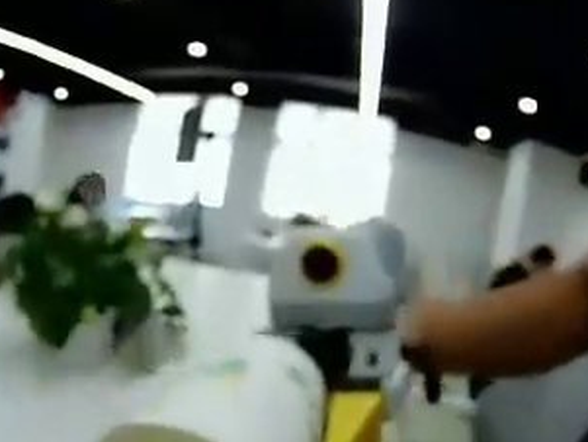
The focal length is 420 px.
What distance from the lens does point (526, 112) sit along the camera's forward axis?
14.257 feet

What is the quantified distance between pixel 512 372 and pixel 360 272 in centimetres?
21.2

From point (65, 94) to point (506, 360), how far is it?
7150 millimetres

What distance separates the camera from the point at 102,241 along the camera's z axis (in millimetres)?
743

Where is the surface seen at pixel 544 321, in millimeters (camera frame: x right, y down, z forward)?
(227, 78, 321)

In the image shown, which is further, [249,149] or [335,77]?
[249,149]

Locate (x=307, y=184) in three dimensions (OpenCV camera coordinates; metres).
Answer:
(0.186, -0.501, 5.733)

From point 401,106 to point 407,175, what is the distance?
0.968 metres

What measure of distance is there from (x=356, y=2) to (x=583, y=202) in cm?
362.2

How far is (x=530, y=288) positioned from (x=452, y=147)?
553.3 cm

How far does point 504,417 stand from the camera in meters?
1.033

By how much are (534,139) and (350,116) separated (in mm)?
2459

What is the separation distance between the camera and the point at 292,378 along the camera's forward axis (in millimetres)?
140

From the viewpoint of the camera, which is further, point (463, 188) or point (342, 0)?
point (463, 188)

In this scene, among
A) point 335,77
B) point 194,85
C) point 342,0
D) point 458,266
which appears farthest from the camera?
point 194,85

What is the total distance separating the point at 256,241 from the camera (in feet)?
12.129

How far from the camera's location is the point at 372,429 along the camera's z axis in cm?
14.8

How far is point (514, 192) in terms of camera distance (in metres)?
4.805

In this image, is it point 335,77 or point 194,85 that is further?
point 194,85

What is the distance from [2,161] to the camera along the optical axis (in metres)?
4.847

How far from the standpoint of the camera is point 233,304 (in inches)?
54.88

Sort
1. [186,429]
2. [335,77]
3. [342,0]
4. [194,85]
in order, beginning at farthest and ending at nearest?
1. [194,85]
2. [335,77]
3. [342,0]
4. [186,429]

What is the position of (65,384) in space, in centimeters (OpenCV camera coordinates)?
(-43.0, 27.6, 64.5)
